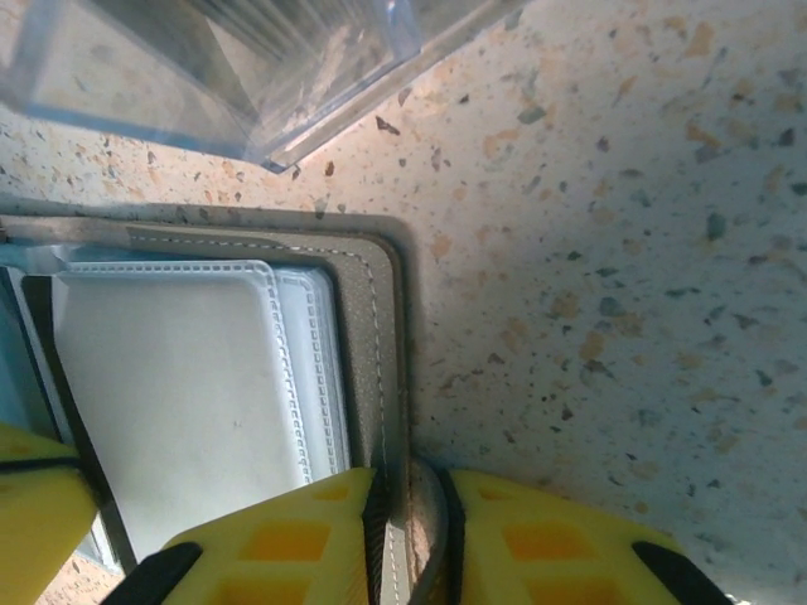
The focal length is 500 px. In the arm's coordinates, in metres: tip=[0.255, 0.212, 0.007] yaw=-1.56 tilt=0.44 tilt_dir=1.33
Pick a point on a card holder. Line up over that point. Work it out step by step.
Card holder: at (368, 290)
Where the gripper would land: (412, 490)
Error right in the image ≈ -0.007 m
Error up in the image ≈ 0.039 m
Image right, in the arm's axes = (cos(yaw), sin(yaw)) = (cos(-1.56), sin(-1.56)) = (0.011, -1.000)
Image up, in the arm's axes = (-sin(yaw), cos(yaw)) = (1.000, 0.011)
Move = error right * image right + error up * image up = -0.007 * (0.011, -1.000) + 0.039 * (1.000, 0.011) = (0.039, 0.007) m
Target = tip + move = (0.255, 0.212) + (0.039, 0.007) = (0.294, 0.219) m
Length of the move = sqrt(0.039^2 + 0.007^2) = 0.040 m
Lined up already (within 0.02 m)? 0.040 >= 0.02, so no
